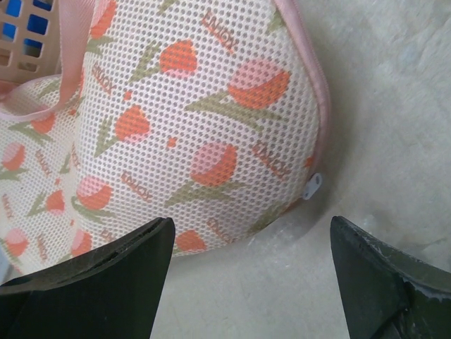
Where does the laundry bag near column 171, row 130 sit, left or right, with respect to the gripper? Left!
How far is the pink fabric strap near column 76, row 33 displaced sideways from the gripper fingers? 11.4 cm left, more or less.
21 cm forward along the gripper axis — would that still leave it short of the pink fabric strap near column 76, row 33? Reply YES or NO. NO.
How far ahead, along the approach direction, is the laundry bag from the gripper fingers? It's 4.1 cm.
